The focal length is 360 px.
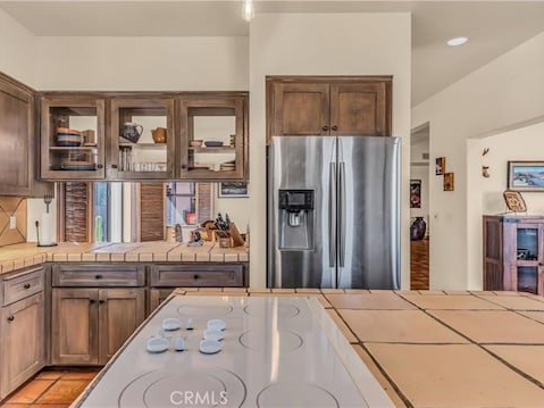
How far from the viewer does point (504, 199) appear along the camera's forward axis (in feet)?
13.6

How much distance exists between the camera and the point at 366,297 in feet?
4.37

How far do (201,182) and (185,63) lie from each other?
981mm

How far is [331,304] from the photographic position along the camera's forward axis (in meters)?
1.25

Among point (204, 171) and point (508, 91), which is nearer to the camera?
point (204, 171)

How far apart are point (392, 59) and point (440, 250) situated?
9.96ft

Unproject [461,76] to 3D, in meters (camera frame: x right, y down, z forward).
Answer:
(2.12, -1.43, 4.13)

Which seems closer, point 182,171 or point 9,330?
point 9,330

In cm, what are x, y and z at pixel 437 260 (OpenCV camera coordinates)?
(218, 75, 484)

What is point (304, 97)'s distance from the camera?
8.39 feet

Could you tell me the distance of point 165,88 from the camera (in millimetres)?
2826

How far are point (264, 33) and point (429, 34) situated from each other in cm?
141

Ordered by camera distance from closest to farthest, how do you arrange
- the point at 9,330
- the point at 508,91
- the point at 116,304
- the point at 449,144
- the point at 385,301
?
the point at 385,301
the point at 9,330
the point at 116,304
the point at 508,91
the point at 449,144

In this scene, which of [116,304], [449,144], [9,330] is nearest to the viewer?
[9,330]

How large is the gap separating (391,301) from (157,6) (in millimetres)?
2373

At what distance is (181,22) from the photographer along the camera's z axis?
8.62 feet

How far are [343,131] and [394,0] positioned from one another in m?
0.92

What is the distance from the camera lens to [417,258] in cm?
721

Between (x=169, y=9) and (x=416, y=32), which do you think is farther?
(x=416, y=32)

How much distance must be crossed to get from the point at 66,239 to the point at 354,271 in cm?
246

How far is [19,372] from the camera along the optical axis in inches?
84.3

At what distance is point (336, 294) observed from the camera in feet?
4.49

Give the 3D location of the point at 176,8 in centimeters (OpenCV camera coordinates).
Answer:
(-67, -136, 244)
